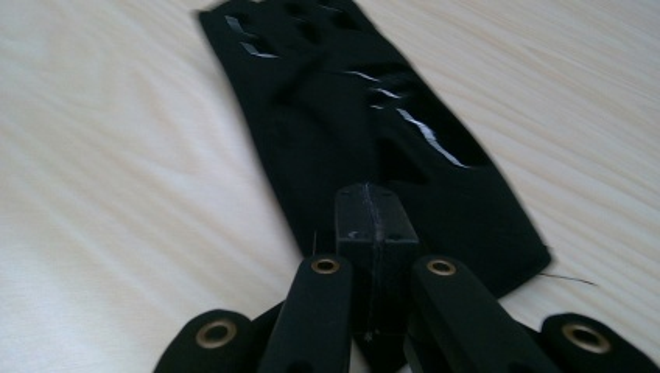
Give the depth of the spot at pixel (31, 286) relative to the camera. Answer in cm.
The spot at pixel (31, 286) lies at roughly 12.3 cm from the camera.
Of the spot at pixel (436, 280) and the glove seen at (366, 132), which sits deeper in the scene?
Of the two, the spot at pixel (436, 280) and the glove seen at (366, 132), the farther is the glove seen at (366, 132).
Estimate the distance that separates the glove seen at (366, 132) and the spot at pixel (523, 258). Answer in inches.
The distance of the glove seen at (366, 132) from the spot at pixel (523, 258) is about 3.2 in.
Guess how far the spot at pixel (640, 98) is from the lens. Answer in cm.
The spot at pixel (640, 98) is at a depth of 19.6 cm.
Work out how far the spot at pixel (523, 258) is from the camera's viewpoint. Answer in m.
The spot at pixel (523, 258) lies at roughly 0.128 m from the camera.
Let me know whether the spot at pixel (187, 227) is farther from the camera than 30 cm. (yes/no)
no
